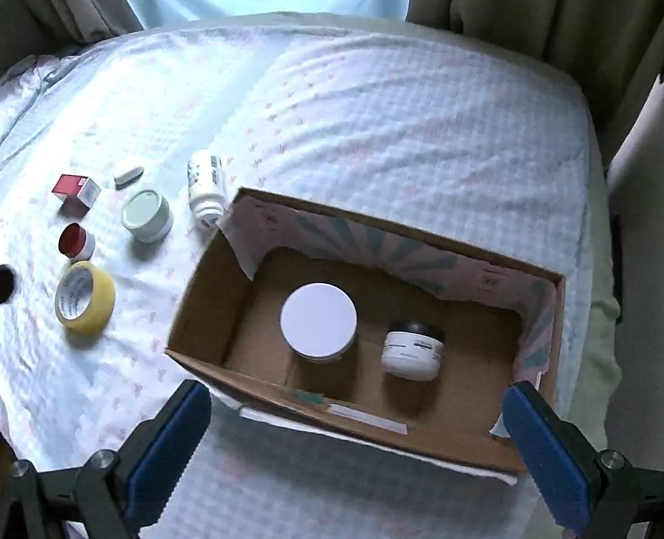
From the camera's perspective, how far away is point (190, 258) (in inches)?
16.21

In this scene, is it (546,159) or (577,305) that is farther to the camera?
(546,159)

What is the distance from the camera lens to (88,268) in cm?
38.6

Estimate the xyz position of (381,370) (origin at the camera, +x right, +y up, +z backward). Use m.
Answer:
(0.047, -0.098, -0.323)

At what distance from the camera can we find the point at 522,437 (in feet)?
0.28

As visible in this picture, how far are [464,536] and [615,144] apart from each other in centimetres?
80.9

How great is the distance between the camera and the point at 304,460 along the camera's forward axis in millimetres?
296

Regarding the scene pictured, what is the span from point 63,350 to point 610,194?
3.573 feet

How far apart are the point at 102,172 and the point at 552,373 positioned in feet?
2.29

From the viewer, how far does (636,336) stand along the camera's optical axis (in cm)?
40.3

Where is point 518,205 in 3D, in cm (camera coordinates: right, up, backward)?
(22.9, 8.2, -38.0)

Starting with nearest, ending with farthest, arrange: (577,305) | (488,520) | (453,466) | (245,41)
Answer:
(453,466) < (488,520) < (577,305) < (245,41)

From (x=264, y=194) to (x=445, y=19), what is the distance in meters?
0.63

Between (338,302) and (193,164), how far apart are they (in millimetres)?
278

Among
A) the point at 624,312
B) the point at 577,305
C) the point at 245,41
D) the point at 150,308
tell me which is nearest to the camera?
the point at 577,305

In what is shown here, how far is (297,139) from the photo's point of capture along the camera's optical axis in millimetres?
463

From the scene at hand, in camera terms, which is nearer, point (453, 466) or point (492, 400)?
point (453, 466)

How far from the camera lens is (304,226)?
33.0cm

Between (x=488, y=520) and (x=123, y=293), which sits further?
(x=123, y=293)

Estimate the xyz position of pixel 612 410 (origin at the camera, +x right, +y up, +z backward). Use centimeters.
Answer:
(46.2, -23.0, -39.8)

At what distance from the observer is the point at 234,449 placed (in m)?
0.31

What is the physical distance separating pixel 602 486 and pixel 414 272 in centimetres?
27.9

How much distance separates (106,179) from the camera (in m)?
0.50
